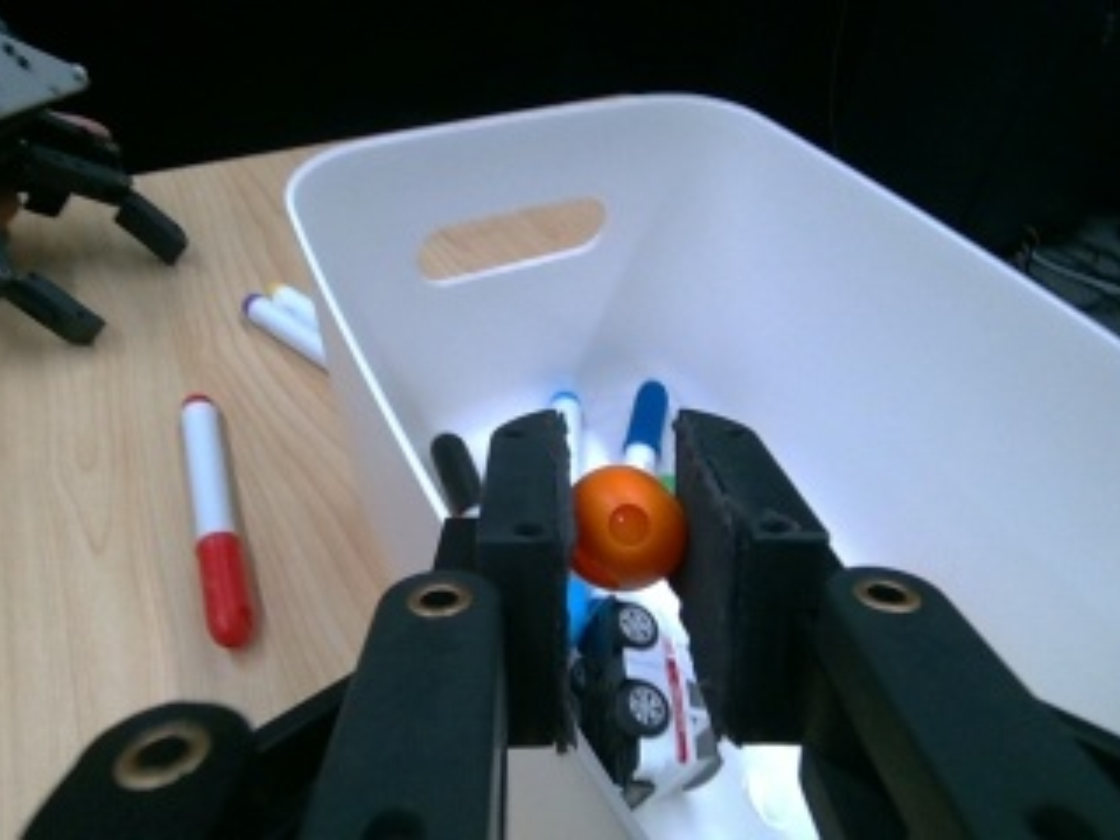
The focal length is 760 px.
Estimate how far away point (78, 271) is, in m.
0.436
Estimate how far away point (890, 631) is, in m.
0.063
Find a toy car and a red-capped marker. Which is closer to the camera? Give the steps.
Toy car: pixel (642, 708), depth: about 22.4 cm
Red-capped marker: pixel (218, 547), depth: about 29.2 cm
Comparison: 22.4 < 29.2
Answer: toy car
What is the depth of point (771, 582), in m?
0.076
